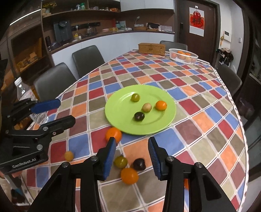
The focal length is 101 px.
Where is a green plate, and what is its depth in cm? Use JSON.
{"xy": [120, 112], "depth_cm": 31.2}
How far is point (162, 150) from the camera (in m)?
0.091
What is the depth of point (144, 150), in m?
0.227
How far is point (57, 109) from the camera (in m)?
0.358
